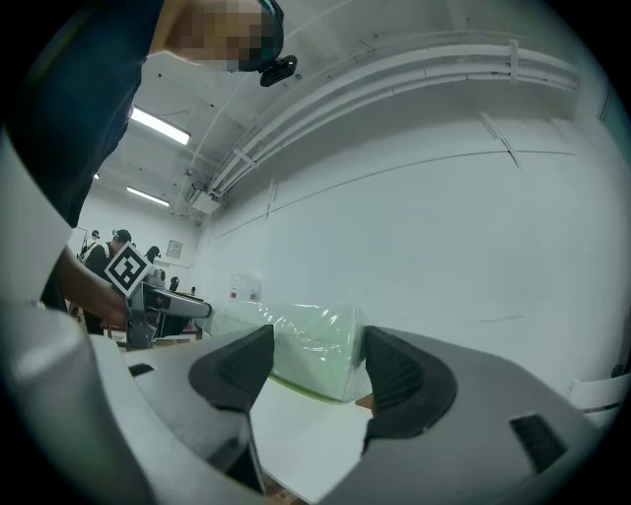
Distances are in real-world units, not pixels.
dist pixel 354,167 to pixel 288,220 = 0.86 m
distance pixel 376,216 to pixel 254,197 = 2.06 m
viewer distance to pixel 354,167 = 1.23 m
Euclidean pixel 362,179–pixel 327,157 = 0.62 m
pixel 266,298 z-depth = 1.50 m
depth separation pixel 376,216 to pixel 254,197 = 1.30 m
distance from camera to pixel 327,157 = 1.49 m
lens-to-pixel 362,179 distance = 1.14 m
